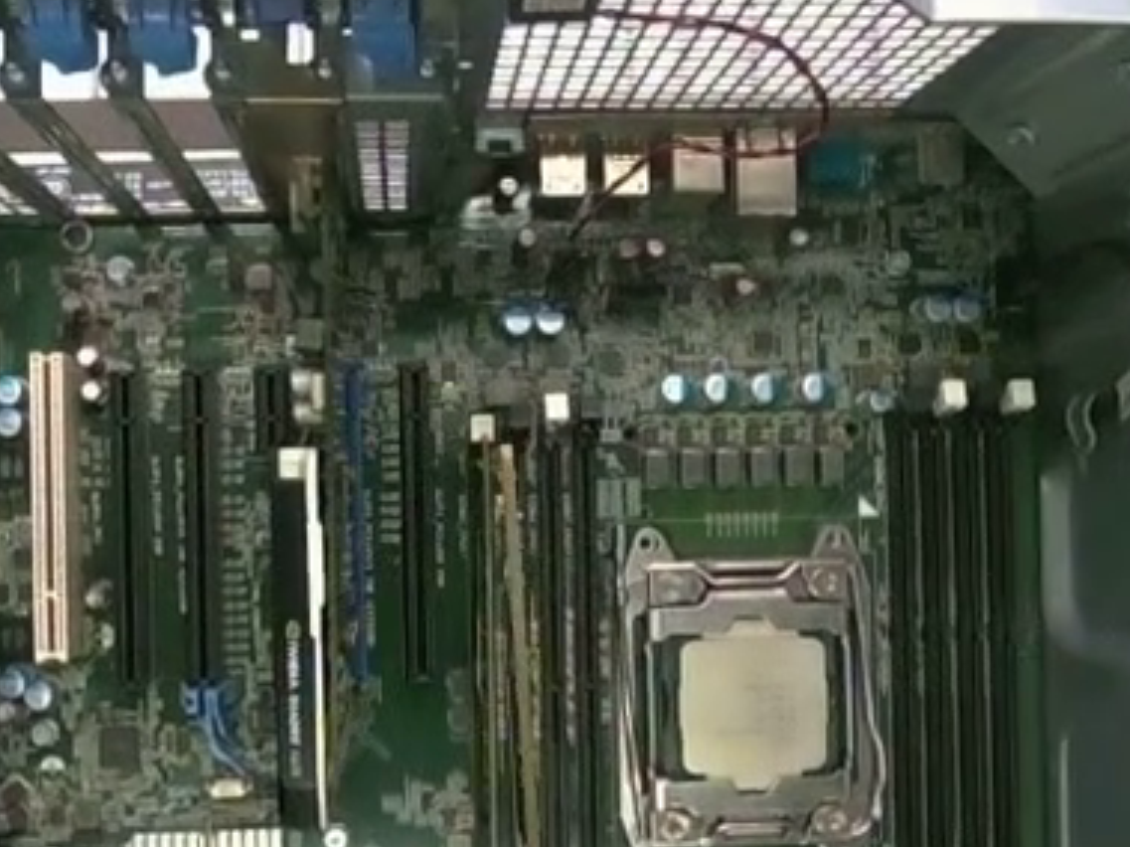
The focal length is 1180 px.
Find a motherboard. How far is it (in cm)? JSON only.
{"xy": [672, 392], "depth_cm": 34.3}
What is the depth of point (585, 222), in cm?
34.6
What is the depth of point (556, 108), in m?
0.311
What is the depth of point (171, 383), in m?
0.342
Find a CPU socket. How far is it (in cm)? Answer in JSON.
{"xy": [746, 693], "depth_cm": 34.2}
